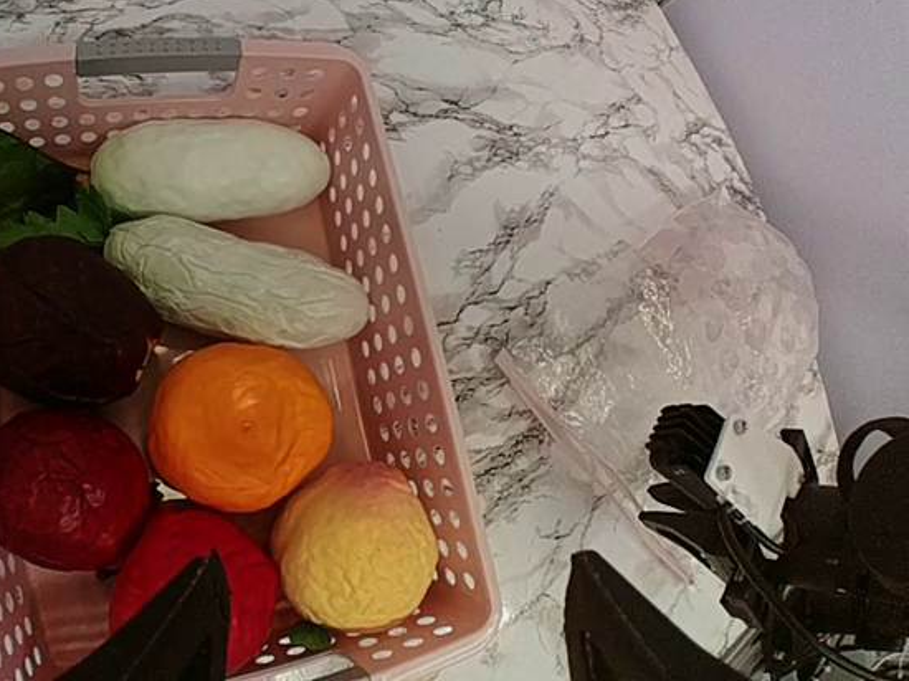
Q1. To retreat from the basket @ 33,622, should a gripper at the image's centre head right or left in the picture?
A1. right

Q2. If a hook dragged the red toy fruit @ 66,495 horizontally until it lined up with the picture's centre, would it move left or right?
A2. right

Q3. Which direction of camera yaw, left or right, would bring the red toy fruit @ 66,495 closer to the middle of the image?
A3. left

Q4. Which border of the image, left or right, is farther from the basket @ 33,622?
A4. right

